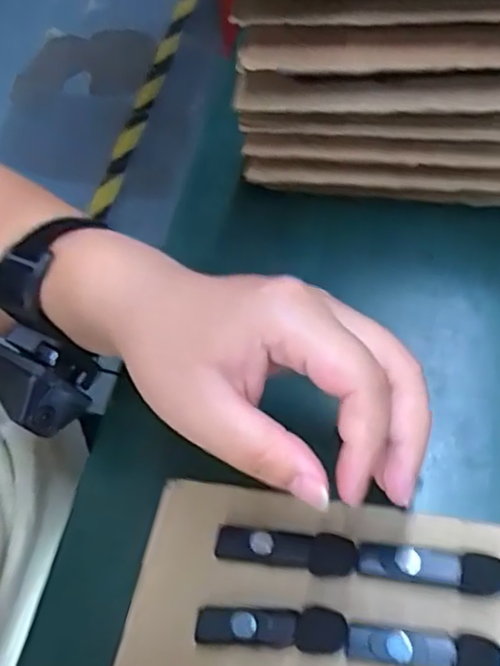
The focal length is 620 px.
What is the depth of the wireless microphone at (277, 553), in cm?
29.1
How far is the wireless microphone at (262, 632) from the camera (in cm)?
27.5
